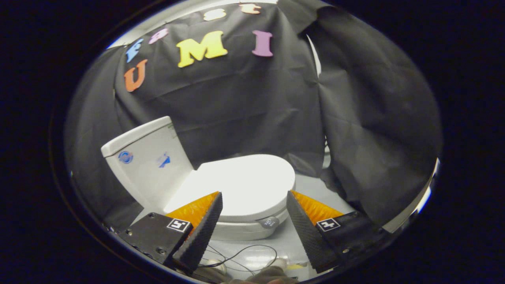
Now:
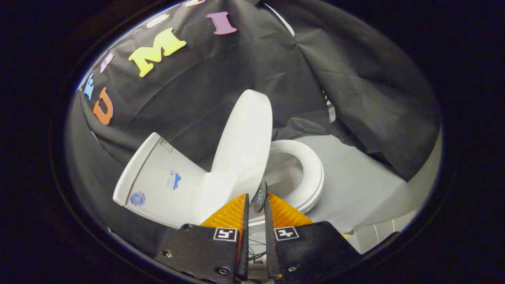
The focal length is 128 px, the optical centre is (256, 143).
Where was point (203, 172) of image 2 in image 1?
[191, 168]
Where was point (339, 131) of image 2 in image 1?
[328, 177]
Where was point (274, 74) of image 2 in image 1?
[287, 108]
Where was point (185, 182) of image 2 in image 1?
[171, 167]
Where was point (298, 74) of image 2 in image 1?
[308, 113]
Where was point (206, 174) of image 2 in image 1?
[192, 171]
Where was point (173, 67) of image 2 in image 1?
[207, 70]
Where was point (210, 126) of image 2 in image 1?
[214, 134]
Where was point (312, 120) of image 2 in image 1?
[306, 161]
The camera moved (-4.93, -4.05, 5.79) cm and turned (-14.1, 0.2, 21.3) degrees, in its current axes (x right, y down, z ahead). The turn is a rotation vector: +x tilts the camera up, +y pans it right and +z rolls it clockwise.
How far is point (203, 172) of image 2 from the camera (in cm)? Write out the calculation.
Same point in image 1: (191, 168)
Lens distortion: too large to triangulate
Depth ≈ 59.4 cm
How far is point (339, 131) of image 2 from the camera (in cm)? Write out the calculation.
Same point in image 1: (328, 177)
Lens distortion: too large to triangulate
Depth ≈ 76.4 cm
